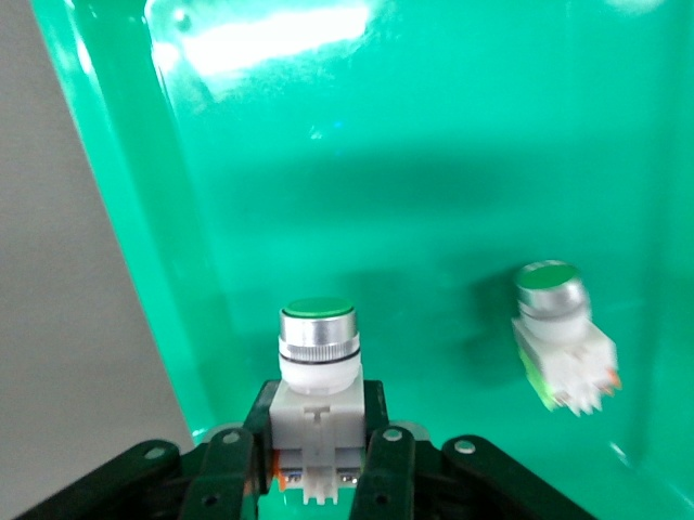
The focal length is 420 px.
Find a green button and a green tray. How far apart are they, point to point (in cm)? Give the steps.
Green button: at (309, 308), depth ~ 14.6 cm
Green tray: at (384, 154), depth ~ 18.7 cm
Gap across the image ~ 7.1 cm
Depth gap = 18.7 - 14.6 = 4.1 cm
Straight-line distance = sqrt(gap across the image**2 + depth gap**2) = sqrt(7.1**2 + 4.1**2) = 8.2 cm
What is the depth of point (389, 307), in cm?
21.3
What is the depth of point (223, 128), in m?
0.18
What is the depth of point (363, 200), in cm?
19.4
